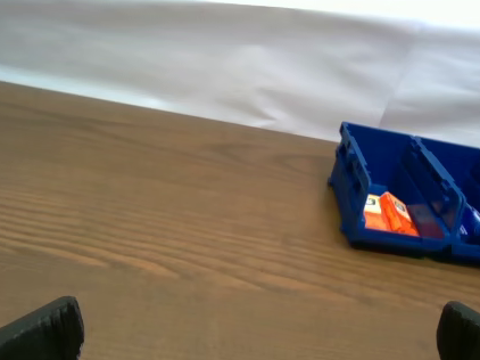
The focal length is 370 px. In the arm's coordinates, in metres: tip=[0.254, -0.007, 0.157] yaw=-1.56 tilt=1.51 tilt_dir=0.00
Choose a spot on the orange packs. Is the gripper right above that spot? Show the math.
Orange packs: pixel (391, 213)
Where the gripper would land: below the picture
Offset right in the picture ≈ 0.164 m
Offset up in the picture ≈ 0.280 m
Picture right, in the arm's axes = (cos(yaw), sin(yaw)) = (cos(-1.56), sin(-1.56)) = (0.011, -1.000)
Picture up, in the arm's axes = (-sin(yaw), cos(yaw)) = (1.000, 0.011)
Move = offset right × picture right + offset up × picture up = 0.164 × (0.011, -1.000) + 0.280 × (1.000, 0.011) = (0.282, -0.161) m
New position = tip + move = (0.254, -0.007) + (0.282, -0.161) = (0.536, -0.168) m
Length of the move = √(0.282² + (-0.161)²) = 0.325 m
Lined up (within 0.02 m)? 0.325 ≥ 0.02, so no
